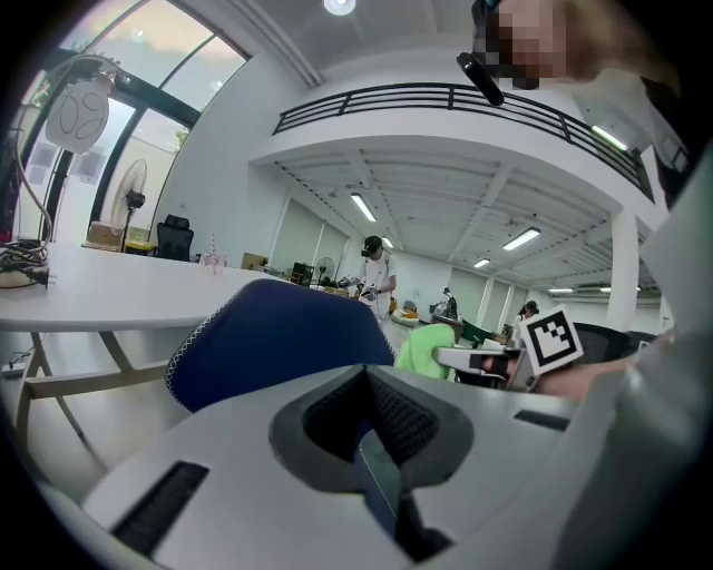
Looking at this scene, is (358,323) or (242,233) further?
(242,233)

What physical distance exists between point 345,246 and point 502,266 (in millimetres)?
5073

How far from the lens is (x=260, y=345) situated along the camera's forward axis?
0.832 ft

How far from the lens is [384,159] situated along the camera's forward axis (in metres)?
2.109

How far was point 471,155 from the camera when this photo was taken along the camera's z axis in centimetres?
127.1

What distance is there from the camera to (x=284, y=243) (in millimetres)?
3772

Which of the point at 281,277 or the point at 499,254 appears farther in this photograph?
the point at 499,254

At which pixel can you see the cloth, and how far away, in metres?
[421,347], 0.255 metres

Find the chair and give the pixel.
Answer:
[267, 345]

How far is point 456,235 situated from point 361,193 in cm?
265.7

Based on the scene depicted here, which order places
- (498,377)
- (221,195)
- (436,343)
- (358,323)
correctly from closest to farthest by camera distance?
(498,377)
(436,343)
(358,323)
(221,195)

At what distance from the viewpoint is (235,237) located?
265.6 cm

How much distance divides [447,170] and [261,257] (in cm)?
367.6

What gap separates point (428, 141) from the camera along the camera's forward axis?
131.8cm

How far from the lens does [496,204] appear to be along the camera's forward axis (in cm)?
215.8

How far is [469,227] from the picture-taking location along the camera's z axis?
9.792 feet

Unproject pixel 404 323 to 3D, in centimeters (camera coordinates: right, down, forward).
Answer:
(144.6, 123.3, 511.8)

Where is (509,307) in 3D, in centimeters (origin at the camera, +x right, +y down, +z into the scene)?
(503.2, 78.7, 449.4)

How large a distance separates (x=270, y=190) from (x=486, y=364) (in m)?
3.998
